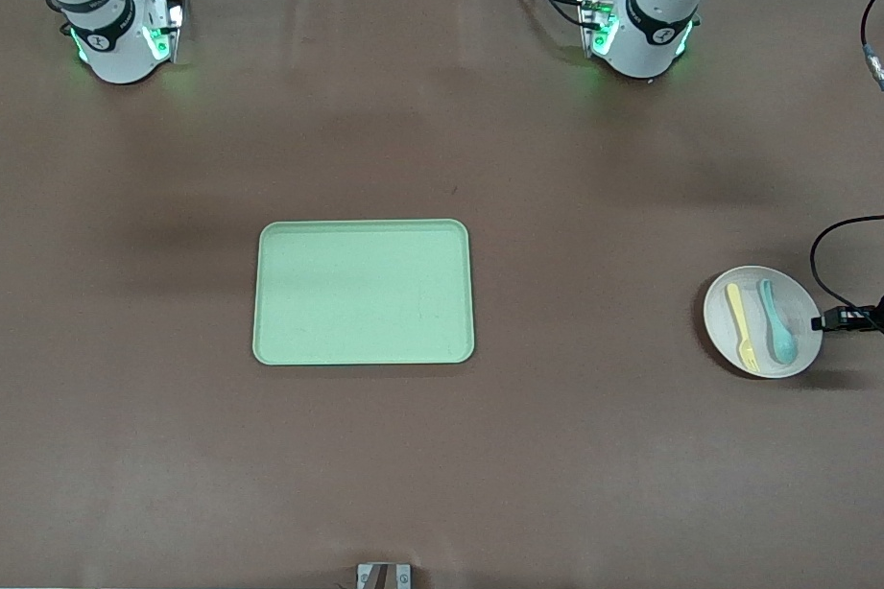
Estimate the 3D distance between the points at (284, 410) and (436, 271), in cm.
35.8
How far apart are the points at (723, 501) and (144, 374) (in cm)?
96.9
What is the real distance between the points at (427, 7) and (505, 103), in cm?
28.1
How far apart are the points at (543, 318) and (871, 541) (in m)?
0.588
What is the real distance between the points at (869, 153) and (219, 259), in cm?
126.0
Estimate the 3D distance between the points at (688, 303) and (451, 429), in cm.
47.7
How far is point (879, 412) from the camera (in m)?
1.039
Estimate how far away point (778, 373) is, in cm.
105.7
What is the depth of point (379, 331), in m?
1.104
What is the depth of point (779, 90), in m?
1.280
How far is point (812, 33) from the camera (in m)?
1.321
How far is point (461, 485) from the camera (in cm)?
101.4
